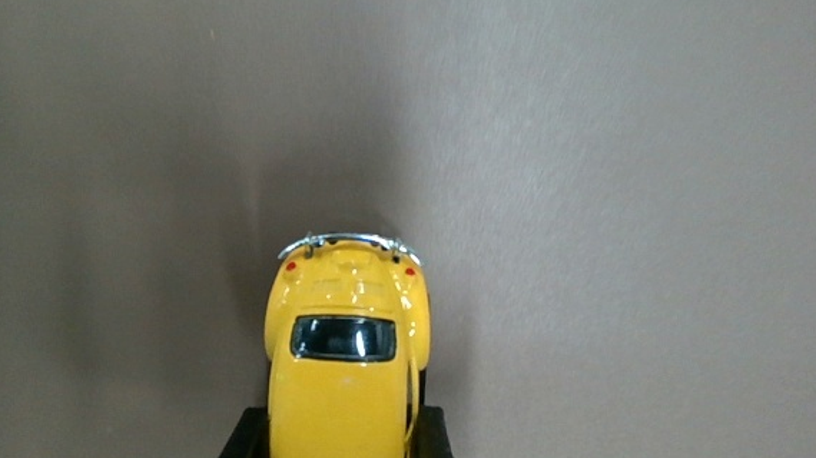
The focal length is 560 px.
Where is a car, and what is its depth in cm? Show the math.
Position in the image: (348, 307)
Edge pixels: (268, 398), (420, 401)
Size in the image = √((420 − 268)² + (401 − 398)²) = 152 px
Real size ≈ 3.8 cm
Distance from the camera = focal length × real size / size in the image = 560 × 3.8 / 152 = 14.0 cm
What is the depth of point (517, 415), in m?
0.18
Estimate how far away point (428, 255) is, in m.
0.17
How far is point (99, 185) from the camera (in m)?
0.17
